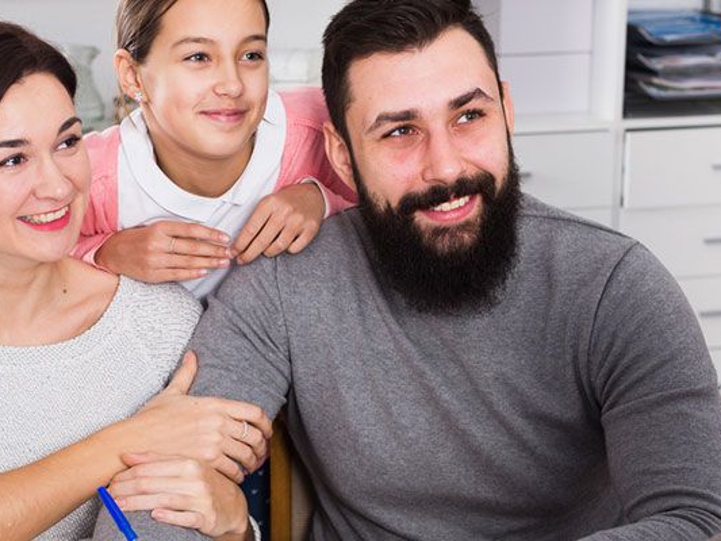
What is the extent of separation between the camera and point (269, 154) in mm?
1875

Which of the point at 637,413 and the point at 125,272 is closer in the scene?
the point at 637,413

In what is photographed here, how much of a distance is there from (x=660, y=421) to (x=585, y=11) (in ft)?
7.12

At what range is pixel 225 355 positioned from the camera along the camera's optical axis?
157cm

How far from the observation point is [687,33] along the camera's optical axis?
3233mm

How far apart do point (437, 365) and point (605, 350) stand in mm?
215

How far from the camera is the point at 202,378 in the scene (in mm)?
1552

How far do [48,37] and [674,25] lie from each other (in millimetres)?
1679

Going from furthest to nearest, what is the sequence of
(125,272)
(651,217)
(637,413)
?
(651,217) > (125,272) > (637,413)

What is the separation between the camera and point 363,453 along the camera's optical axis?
1.58m

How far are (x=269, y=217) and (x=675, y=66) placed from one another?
189 cm

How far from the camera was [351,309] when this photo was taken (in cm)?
161

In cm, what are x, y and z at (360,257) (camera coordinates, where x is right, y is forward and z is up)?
(0, 166, 2)

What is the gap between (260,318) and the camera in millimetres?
1607

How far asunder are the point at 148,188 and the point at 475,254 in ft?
1.81

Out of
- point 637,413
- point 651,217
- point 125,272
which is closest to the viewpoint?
point 637,413

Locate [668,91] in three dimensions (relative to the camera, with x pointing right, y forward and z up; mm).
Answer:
(800, 3228, 465)

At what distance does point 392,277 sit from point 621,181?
1752mm

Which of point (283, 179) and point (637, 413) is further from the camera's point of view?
point (283, 179)

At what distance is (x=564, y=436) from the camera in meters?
1.58

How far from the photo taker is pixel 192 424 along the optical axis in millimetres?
1493

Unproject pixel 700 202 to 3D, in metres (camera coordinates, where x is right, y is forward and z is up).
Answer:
(0.89, 3.25, 0.18)
